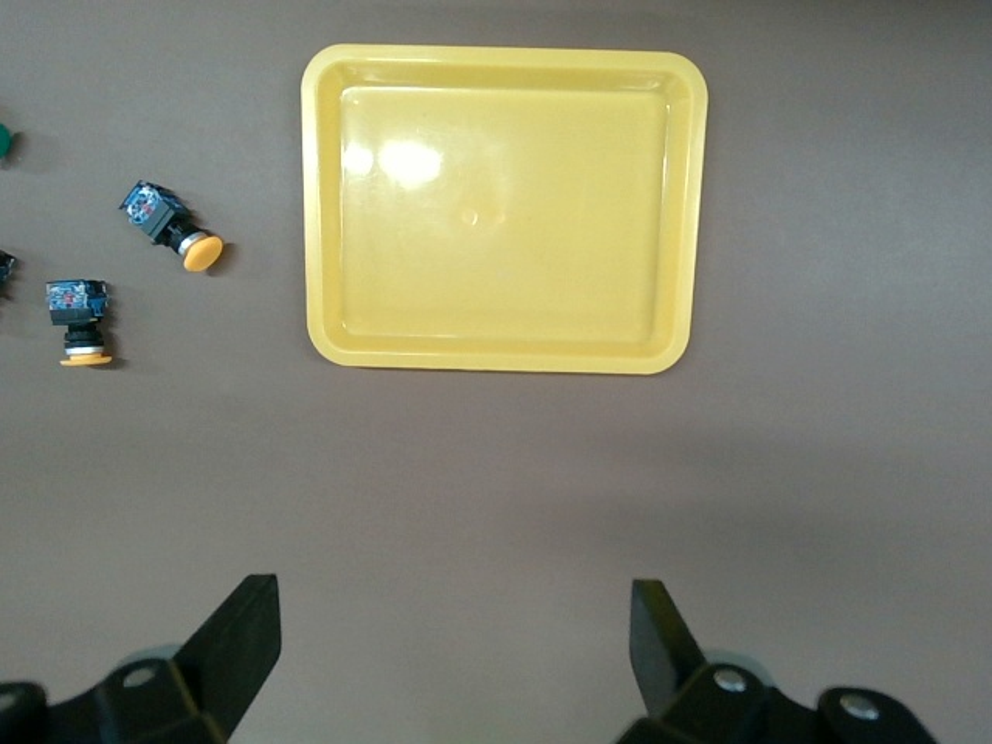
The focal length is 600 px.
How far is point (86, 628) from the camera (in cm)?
60.7
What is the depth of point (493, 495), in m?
0.577
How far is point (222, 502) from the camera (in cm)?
58.3
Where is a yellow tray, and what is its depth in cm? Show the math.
Pixel: (501, 197)
Opposite edges: (305, 203), (696, 214)
Span in pixels = sqrt((696 - 305)^2 + (214 - 203)^2) = 391 px
True span ≈ 33.4 cm
Depth = focal length * true span / span in pixels = 600 * 33.4 / 391 = 51.3 cm
